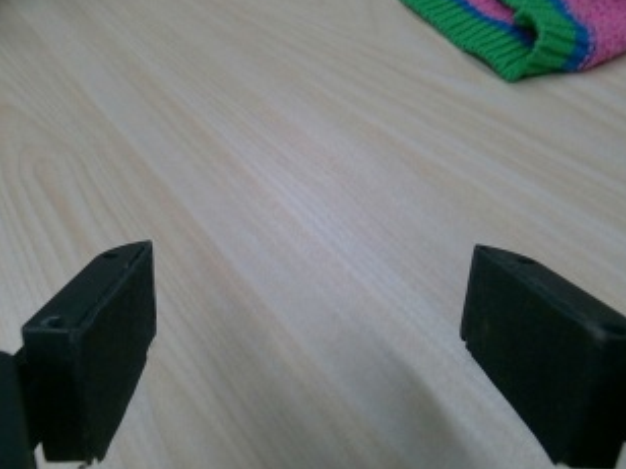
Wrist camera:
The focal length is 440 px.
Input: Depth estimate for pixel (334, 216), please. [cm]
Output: 15.7cm
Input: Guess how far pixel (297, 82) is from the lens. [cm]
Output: 19.9cm
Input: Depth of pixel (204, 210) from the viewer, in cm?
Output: 16.0cm
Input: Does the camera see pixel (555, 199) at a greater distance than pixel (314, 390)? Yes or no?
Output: yes
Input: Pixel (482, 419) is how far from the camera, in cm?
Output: 11.9cm
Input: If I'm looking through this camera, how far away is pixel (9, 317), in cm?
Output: 13.7cm
